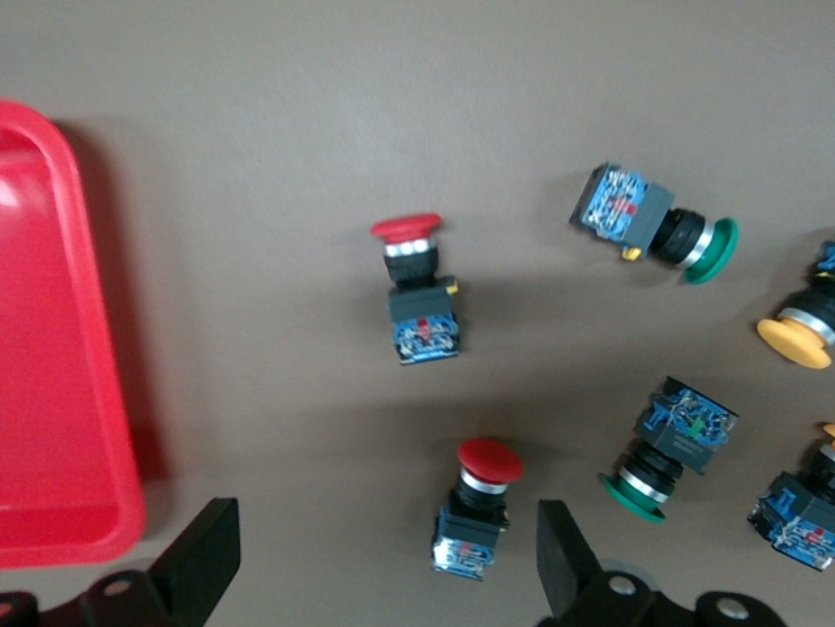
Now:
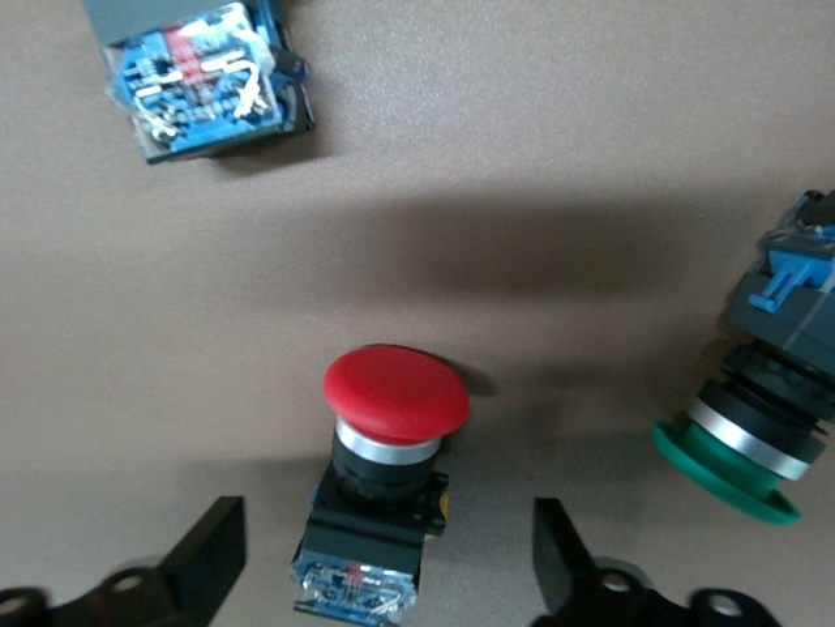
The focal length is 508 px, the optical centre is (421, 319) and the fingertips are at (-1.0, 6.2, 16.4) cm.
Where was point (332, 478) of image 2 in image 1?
[457, 500]
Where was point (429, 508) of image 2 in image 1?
[500, 516]
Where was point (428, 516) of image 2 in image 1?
[500, 520]
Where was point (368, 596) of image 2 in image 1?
[469, 560]
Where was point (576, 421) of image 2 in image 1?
[568, 476]
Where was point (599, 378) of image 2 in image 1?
[580, 455]
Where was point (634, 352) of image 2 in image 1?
[596, 444]
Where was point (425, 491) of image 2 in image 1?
[497, 509]
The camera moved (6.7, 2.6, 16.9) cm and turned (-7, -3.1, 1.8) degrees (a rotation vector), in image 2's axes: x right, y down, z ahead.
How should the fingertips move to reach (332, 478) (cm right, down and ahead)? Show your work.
Match in image 1: (457, 500)
Lens distortion: small
With the camera's turn undone = (457, 500) rotated by (7, 3.1, -1.8) degrees = (488, 432)
Shift in x = 488 - 332 = 156 px
Pixels from centre = 488 - 421 = 67 px
Depth = (focal length · move right - pixels from centre · move ahead) / shift = (508 · 6.7 - 67 · 16.9) / 156 = (3403.6 - 1132.3) / 156 = 2271.3 / 156 = 14.6 cm
Right of the camera = (x - centre x) · depth / focal length = (332 - 421) · 14.6 / 508 = -2.6 cm
Down from the camera = (y - centre y) · depth / focal length = (478 - 319) · 14.6 / 508 = 4.6 cm
From the fingertips = (right, down, depth) - fingertips = (-2.6, 4.6, 14.6) - (-1.0, 6.2, 16.4) = (-1.6, -1.6, -1.8) cm
Would closing now pinch that exact spot? maybe
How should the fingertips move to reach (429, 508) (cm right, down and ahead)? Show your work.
Match in image 1: (500, 516)
Lens distortion: small
With the camera's turn undone = (500, 516) rotated by (7, 3.1, -1.8) degrees = (530, 446)
Shift in x = 530 - 429 = 101 px
Pixels from centre = 530 - 421 = 109 px
Depth = (focal length · move right - pixels from centre · move ahead) / shift = (508 · 6.7 - 109 · 16.9) / 101 = (3403.6 - 1842.1) / 101 = 1561.5 / 101 = 15.5 cm
Right of the camera = (x - centre x) · depth / focal length = (429 - 421) · 15.5 / 508 = 0.2 cm
Down from the camera = (y - centre y) · depth / focal length = (508 - 319) · 15.5 / 508 = 5.8 cm
From the fingertips = (right, down, depth) - fingertips = (0.2, 5.8, 15.5) - (-1.0, 6.2, 16.4) = (1.2, -0.4, -0.9) cm
Would closing now pinch that exact spot? yes
